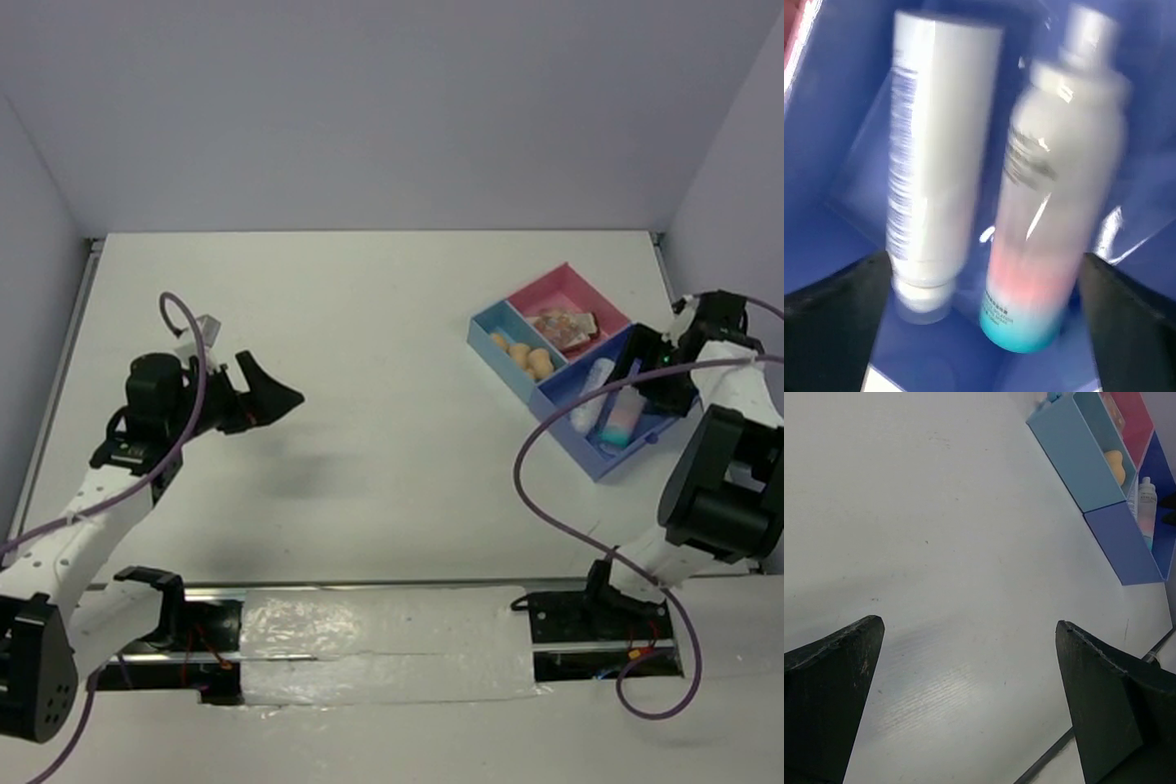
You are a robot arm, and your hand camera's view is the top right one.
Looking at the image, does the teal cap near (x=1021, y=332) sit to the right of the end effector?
yep
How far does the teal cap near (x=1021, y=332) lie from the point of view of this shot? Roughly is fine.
roughly 19 centimetres
